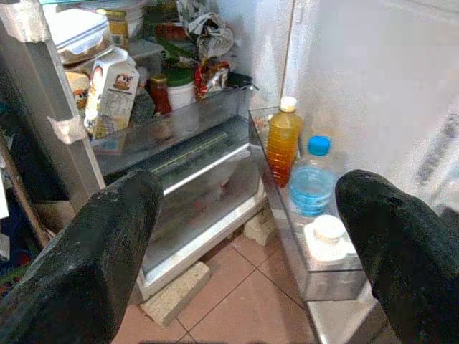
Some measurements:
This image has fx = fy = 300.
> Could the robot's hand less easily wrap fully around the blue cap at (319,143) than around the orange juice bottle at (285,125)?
No.
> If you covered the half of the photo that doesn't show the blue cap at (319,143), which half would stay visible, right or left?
Right.
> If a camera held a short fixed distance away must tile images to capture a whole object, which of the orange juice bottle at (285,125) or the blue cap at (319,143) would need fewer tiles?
The blue cap.
